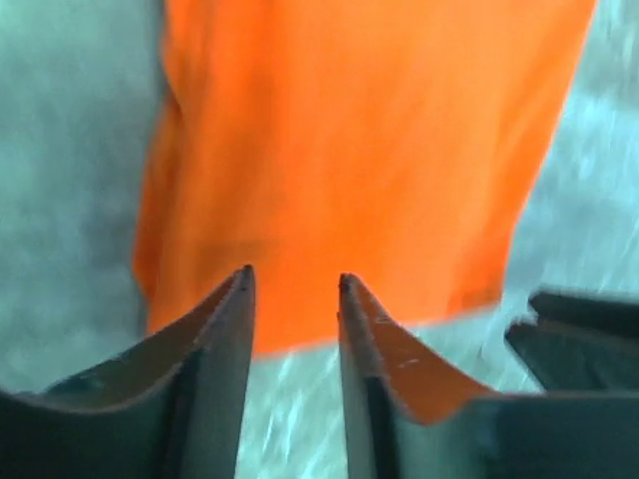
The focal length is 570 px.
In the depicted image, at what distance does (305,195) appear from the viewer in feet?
0.67

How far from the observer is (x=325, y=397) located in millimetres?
295

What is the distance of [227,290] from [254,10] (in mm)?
90

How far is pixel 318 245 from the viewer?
0.22 meters

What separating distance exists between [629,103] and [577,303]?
21.4cm

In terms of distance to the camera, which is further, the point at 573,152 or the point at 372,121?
the point at 573,152

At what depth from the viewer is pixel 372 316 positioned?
110 millimetres

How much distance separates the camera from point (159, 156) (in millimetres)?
194

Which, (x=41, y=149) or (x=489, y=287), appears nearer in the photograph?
(x=41, y=149)

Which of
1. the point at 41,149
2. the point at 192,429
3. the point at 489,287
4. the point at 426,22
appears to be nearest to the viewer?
the point at 192,429

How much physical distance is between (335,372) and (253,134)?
15.5 cm

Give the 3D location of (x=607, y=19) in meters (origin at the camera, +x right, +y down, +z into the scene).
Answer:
(0.184, -0.140, 0.353)

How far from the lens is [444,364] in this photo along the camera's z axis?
9.0 cm

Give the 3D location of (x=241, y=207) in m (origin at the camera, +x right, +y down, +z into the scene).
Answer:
(-0.026, -0.011, 0.188)

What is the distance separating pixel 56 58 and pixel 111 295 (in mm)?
82

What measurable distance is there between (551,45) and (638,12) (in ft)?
0.52

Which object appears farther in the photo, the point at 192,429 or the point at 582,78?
the point at 582,78

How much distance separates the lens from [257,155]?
184 millimetres

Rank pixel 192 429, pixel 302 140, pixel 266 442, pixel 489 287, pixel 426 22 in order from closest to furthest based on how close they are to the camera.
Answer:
pixel 192 429
pixel 302 140
pixel 426 22
pixel 266 442
pixel 489 287

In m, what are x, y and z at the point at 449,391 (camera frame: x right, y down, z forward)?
(0.017, 0.020, 0.076)

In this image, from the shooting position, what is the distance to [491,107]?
0.858 feet

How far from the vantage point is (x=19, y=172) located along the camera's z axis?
0.557ft

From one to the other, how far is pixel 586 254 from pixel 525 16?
0.25 meters
